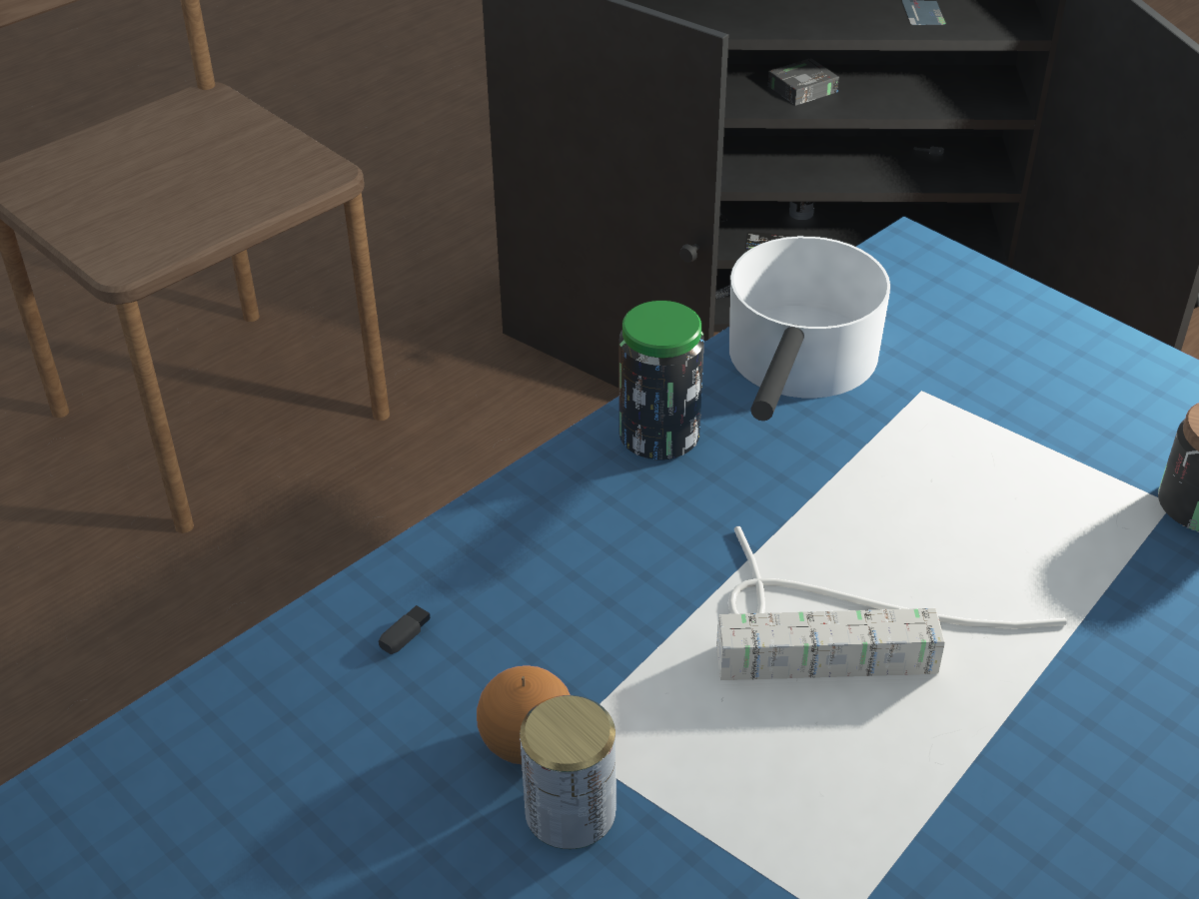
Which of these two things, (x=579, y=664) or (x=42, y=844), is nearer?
(x=42, y=844)

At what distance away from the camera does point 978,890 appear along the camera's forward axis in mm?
1218

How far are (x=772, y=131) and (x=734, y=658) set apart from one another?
5.005ft

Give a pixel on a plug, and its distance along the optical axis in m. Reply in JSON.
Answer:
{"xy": [404, 630], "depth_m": 1.406}

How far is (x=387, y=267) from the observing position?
2.907 m

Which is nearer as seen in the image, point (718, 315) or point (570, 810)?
point (570, 810)

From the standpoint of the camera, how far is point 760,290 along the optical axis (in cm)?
175.9

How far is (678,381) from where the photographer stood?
152.5cm

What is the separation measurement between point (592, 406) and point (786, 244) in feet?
2.978

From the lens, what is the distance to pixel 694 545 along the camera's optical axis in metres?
1.505

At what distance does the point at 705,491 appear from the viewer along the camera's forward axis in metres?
1.562

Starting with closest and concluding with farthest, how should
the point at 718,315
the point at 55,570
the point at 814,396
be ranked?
1. the point at 814,396
2. the point at 55,570
3. the point at 718,315

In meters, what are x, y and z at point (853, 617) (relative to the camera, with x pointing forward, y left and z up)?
(1.375, -0.225, -0.149)

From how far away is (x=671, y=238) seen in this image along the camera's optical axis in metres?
2.357

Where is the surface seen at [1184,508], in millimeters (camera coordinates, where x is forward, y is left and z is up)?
(1500, -564, -57)

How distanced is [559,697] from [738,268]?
644 mm

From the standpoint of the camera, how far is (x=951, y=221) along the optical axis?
273.2 centimetres

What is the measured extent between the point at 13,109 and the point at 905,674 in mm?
2677
